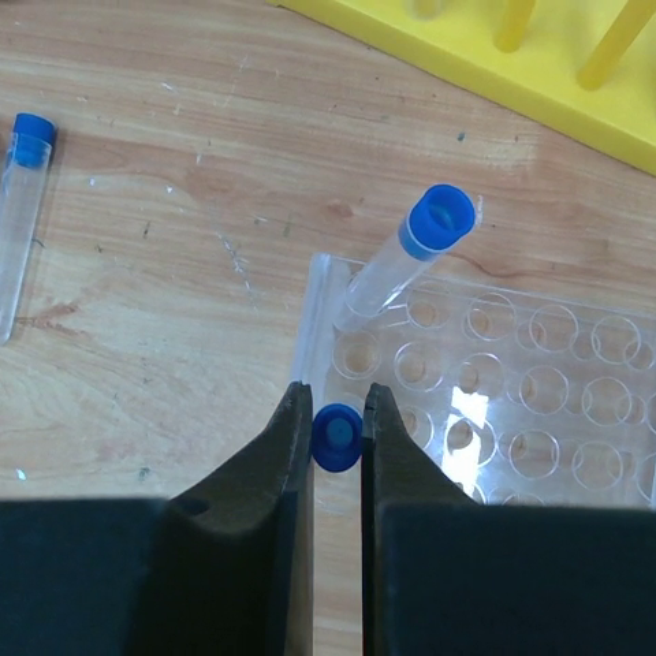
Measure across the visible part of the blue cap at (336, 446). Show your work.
Real size ≈ 1.4 cm
Opposite edges: (336, 403), (336, 472)
Apparent size = 472 − 403 = 69 px
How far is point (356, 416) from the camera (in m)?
0.122
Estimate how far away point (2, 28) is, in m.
0.225
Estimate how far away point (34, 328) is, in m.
0.212
